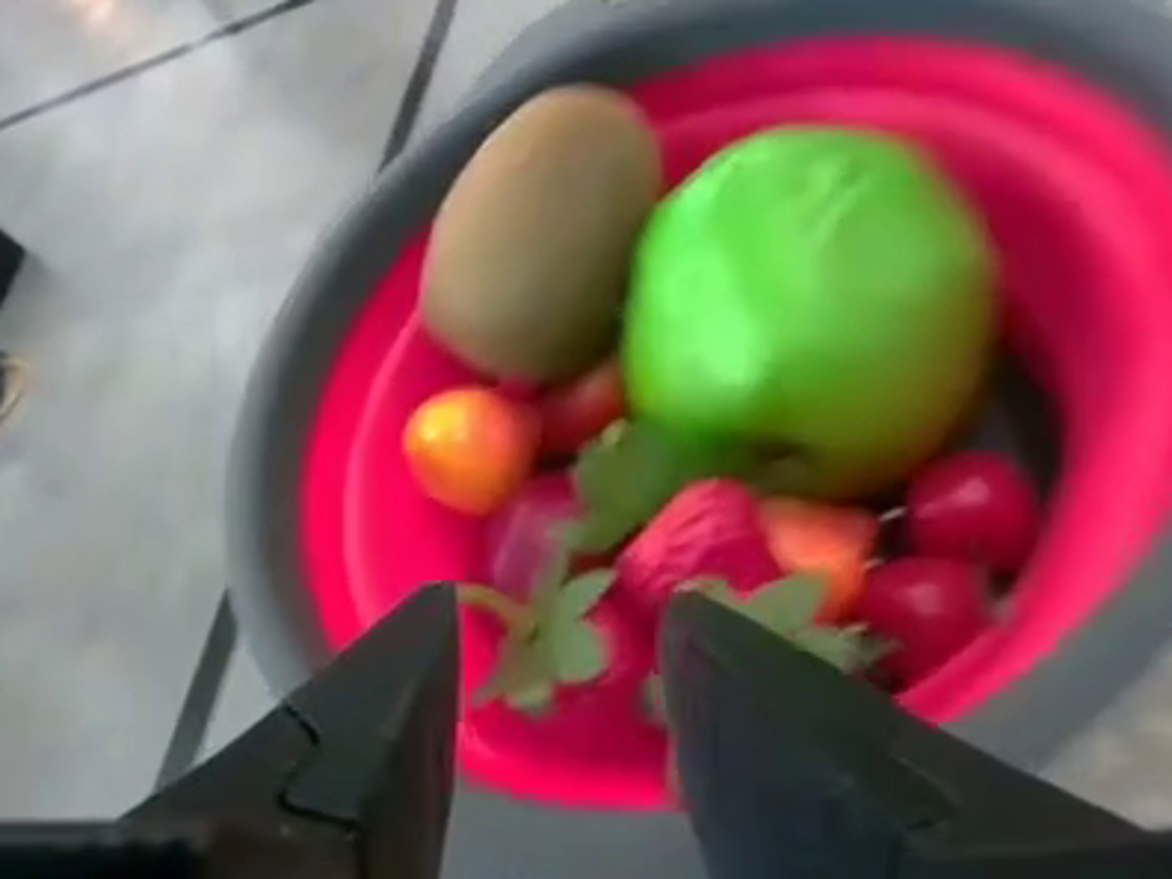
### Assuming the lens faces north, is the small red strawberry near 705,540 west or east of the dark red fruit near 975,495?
West

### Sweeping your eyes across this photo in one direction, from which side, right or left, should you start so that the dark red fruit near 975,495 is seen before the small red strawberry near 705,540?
Right

